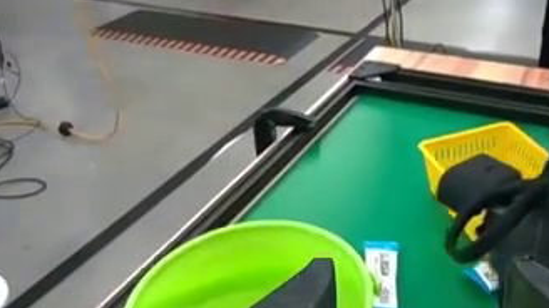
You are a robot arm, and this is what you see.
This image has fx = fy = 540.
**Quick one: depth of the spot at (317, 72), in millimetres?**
about 3013 mm

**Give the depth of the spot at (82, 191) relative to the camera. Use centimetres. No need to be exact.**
about 233 cm

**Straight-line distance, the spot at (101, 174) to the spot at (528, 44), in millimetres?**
about 2334 mm

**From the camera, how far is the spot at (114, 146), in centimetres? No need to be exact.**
about 261 cm

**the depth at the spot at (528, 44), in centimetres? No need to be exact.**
about 295 cm

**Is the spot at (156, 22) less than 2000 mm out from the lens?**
no

